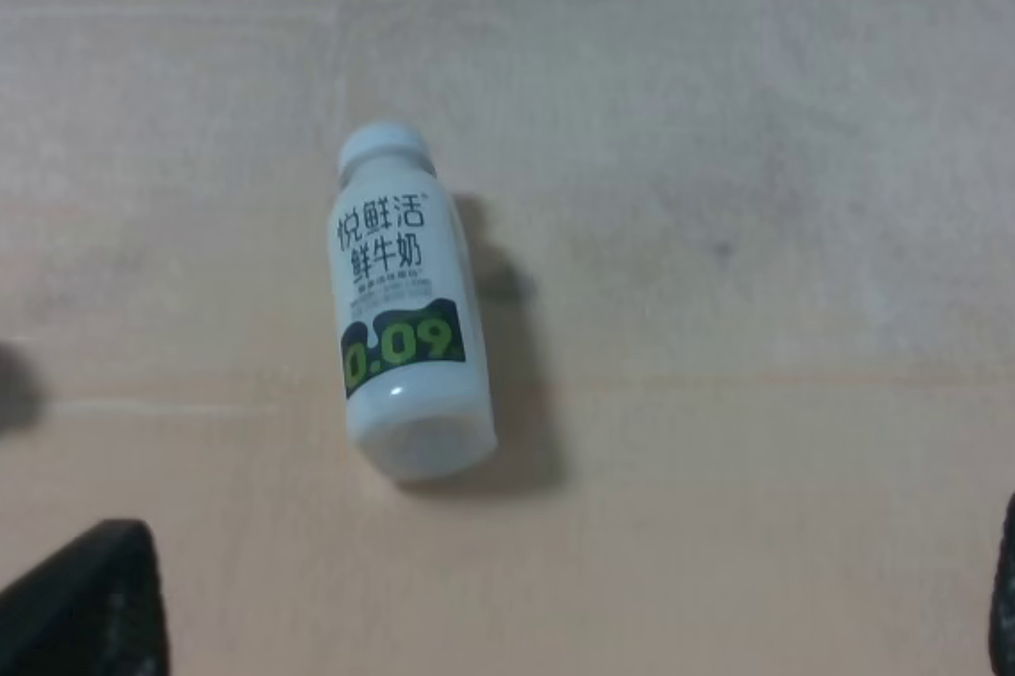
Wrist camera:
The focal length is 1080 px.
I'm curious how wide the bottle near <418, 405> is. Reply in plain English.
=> A grasp on the bottle near <418, 405> requires a jaw opening of about 5.0 cm.
